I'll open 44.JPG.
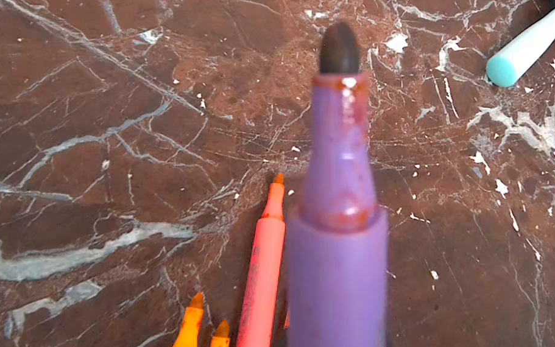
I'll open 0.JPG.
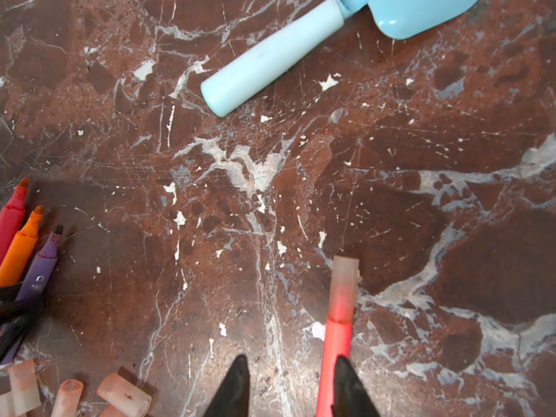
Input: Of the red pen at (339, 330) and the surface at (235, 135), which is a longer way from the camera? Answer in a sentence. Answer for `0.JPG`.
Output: Looking at the red pen at (339, 330) and the surface at (235, 135), the one further back is the surface at (235, 135).
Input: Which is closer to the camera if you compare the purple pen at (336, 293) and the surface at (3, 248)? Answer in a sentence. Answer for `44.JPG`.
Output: Comparing the purple pen at (336, 293) with the surface at (3, 248), the nearer to the camera is the purple pen at (336, 293).
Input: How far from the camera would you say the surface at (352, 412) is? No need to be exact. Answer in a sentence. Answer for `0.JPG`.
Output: The scene depth at the surface at (352, 412) is 69 millimetres.
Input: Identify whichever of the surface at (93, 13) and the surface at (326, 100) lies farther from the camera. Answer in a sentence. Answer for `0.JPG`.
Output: Ranking the surface at (93, 13) and the surface at (326, 100) by depth, the farther comes out as the surface at (93, 13).
